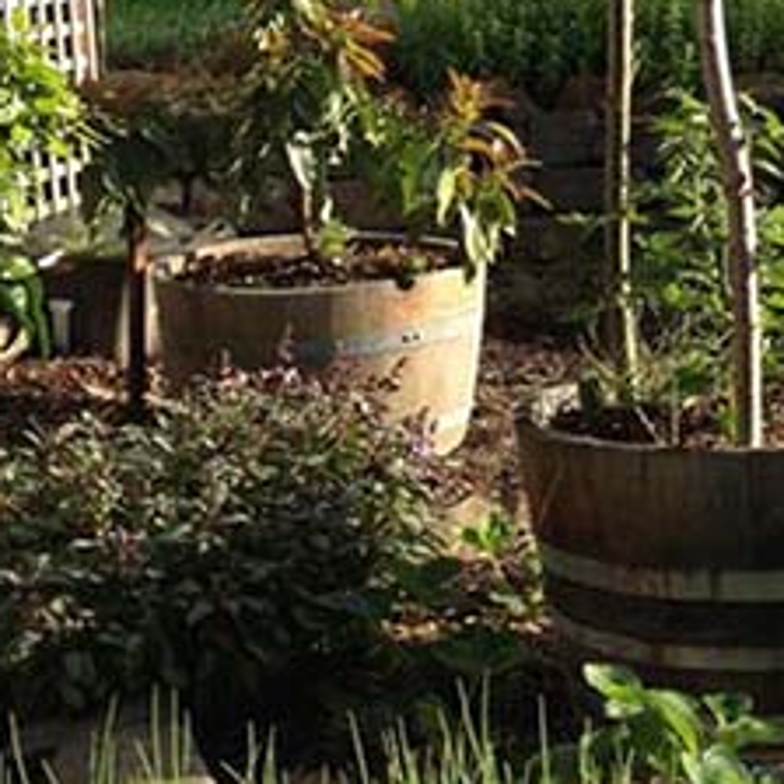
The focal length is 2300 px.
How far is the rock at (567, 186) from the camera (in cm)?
627.0
